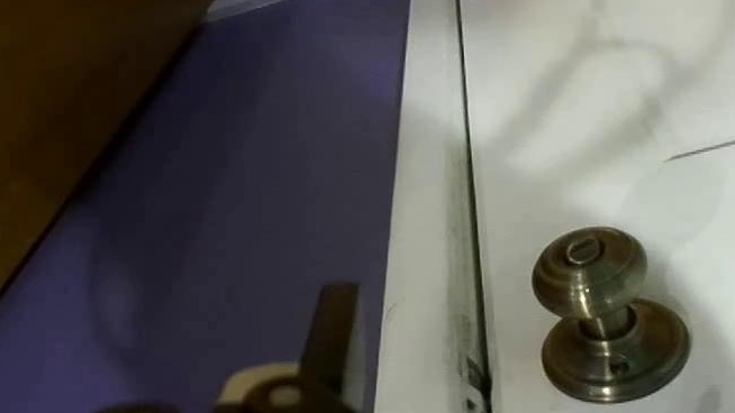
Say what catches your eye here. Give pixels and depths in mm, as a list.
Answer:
- knob (588, 273): 344 mm

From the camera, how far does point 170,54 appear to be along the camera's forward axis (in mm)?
1022

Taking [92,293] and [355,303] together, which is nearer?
[355,303]

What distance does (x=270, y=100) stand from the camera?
2.714 feet

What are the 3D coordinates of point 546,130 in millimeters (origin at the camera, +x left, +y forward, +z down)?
(-130, 588, -55)

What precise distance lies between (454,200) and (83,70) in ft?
1.502

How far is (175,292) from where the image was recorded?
573 mm

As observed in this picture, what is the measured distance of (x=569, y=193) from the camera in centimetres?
50.9

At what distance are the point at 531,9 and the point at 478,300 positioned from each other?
446 mm

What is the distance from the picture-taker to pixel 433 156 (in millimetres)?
575

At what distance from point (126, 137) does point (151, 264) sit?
11.26 inches

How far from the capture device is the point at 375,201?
58.8cm

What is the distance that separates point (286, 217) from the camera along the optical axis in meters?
0.614

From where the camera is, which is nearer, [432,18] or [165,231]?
[165,231]

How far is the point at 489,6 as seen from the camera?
2.817 ft

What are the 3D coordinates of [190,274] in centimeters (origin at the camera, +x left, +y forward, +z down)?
(12.3, 58.9, 4.8)

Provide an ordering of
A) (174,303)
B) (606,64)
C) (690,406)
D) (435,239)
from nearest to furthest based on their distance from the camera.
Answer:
(690,406) < (435,239) < (174,303) < (606,64)

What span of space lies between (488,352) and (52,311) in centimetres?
34.2
